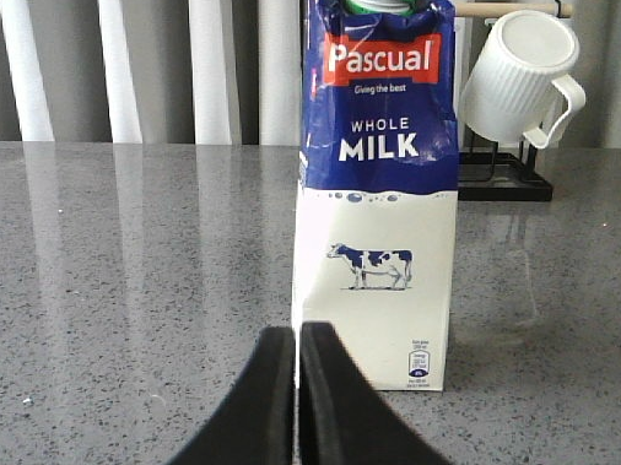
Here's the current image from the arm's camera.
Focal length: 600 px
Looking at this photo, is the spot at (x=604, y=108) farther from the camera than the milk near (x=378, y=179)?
Yes
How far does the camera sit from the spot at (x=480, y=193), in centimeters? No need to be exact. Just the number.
58
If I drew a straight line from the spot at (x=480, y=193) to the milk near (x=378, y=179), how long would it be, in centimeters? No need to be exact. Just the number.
34
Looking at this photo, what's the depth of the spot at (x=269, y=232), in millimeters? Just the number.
499
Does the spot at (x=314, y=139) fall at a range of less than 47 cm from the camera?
Yes
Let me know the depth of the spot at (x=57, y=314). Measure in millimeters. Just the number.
375
